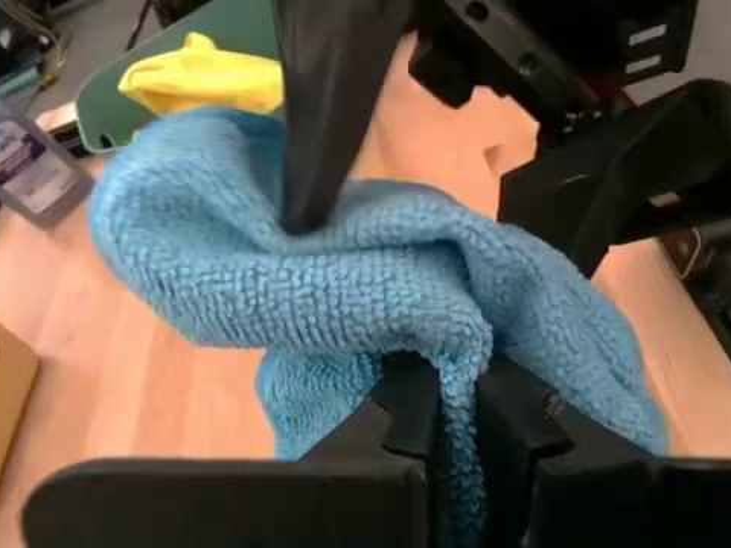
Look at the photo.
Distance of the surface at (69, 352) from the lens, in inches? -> 19.5 in
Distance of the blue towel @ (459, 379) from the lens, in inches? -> 3.4 in
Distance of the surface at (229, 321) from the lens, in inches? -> 3.7 in
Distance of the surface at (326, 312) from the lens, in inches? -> 3.6 in
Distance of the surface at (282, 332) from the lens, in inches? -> 3.7 in
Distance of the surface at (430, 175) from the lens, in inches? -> 18.2 in
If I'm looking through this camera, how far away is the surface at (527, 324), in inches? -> 3.9 in
